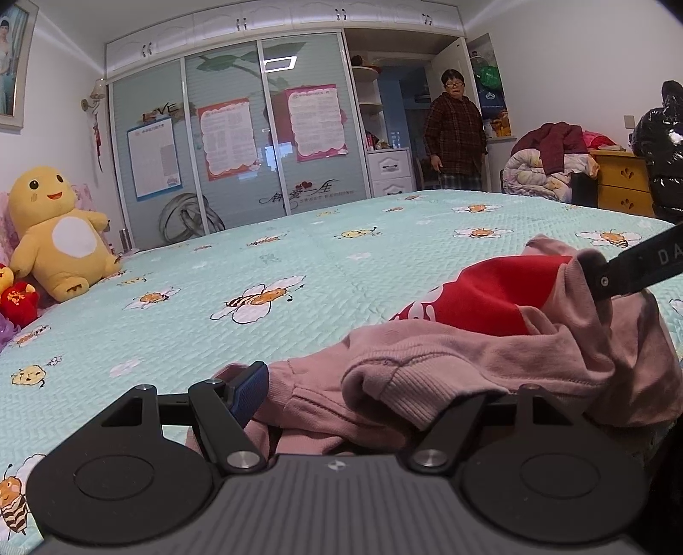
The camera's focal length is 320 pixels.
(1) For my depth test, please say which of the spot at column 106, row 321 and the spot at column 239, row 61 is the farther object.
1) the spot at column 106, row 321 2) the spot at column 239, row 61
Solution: 2) the spot at column 239, row 61
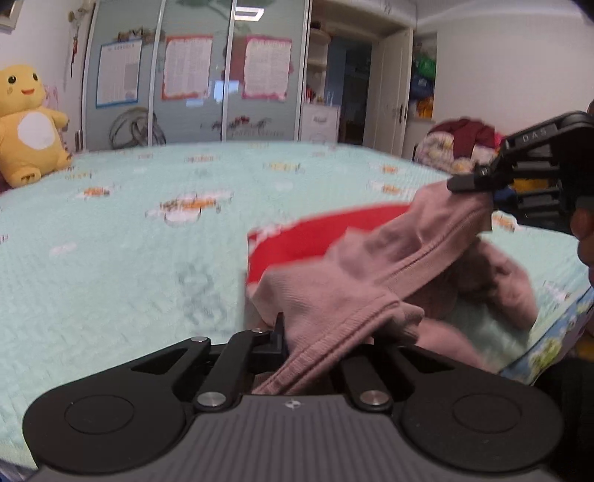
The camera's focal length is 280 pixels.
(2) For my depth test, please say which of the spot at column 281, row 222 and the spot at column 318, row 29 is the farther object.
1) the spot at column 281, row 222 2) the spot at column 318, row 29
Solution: 2) the spot at column 318, row 29
